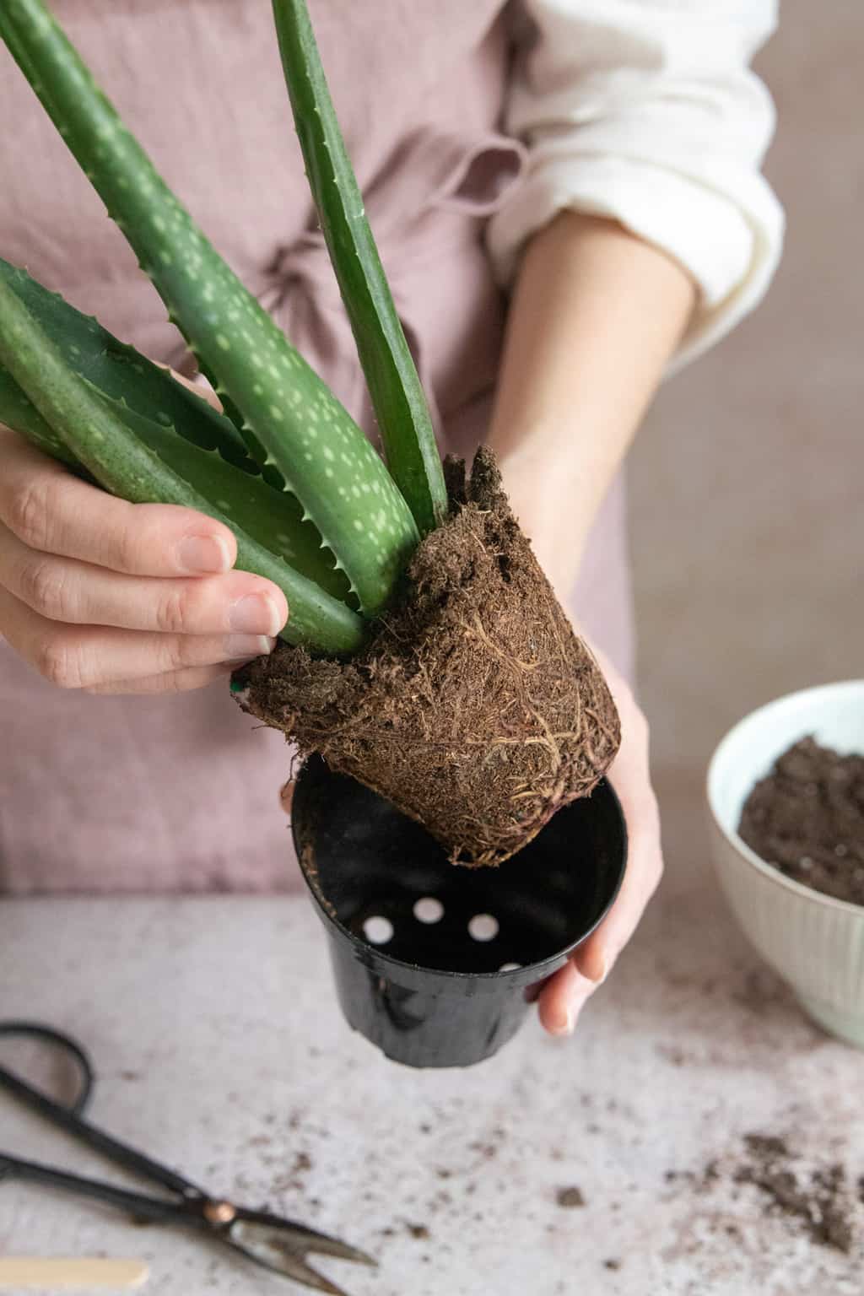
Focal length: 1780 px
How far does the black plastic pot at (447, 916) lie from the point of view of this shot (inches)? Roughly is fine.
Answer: 21 in
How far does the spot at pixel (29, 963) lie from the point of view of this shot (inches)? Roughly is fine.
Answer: 26 in
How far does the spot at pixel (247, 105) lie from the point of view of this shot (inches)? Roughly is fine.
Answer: 23 in
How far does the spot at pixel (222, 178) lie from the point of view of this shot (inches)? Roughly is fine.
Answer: 23 in
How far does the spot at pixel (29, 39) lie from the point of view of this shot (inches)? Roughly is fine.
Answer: 13 in
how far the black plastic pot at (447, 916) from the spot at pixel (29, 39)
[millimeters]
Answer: 295 mm
